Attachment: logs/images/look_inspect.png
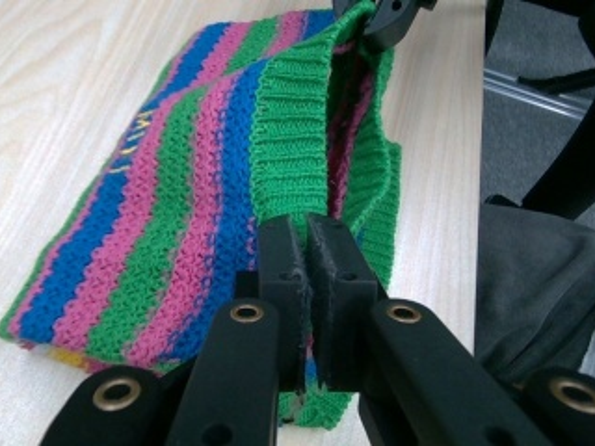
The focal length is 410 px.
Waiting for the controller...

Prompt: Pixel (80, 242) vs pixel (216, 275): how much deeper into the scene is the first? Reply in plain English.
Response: Pixel (80, 242) is more remote from the camera than pixel (216, 275) by 1.0 inches.

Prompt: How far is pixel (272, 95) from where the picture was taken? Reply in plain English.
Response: Pixel (272, 95) is at a depth of 4.6 inches.

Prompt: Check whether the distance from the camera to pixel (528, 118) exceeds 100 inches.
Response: no

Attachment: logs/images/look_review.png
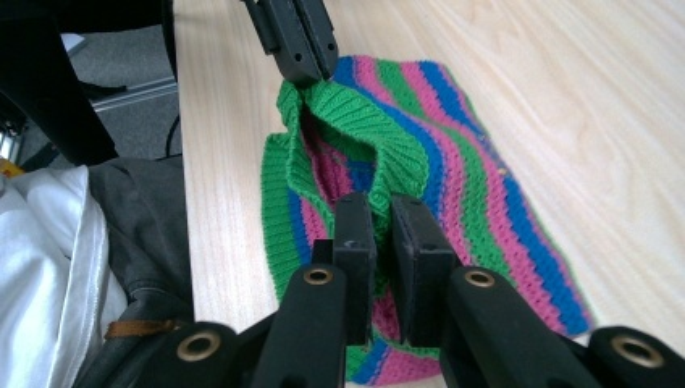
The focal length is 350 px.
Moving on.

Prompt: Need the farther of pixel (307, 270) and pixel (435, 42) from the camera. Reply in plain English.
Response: When pixel (307, 270) and pixel (435, 42) are compared by camera distance, the farther is pixel (435, 42).

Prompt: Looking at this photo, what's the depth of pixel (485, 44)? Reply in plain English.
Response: Pixel (485, 44) lies at roughly 10.3 inches from the camera.

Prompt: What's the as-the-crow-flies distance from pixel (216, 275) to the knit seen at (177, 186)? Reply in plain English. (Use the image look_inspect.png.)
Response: The knit seen at (177, 186) lies at a distance from pixel (216, 275) of about 1.6 inches.

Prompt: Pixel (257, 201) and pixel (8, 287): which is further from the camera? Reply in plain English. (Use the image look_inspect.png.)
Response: Of pixel (257, 201) and pixel (8, 287), the one with the larger depth is pixel (8, 287).

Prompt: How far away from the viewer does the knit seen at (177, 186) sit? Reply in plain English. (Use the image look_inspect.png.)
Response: The range from the camera to the knit seen at (177, 186) is 5.4 inches.

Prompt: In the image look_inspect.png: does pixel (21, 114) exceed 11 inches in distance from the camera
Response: no

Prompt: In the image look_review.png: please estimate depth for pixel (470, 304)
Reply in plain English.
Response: Pixel (470, 304) has a depth from the camera of 2.4 inches.

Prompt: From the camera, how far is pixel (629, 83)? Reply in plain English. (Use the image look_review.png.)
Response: The camera is separated from pixel (629, 83) by 9.1 inches.

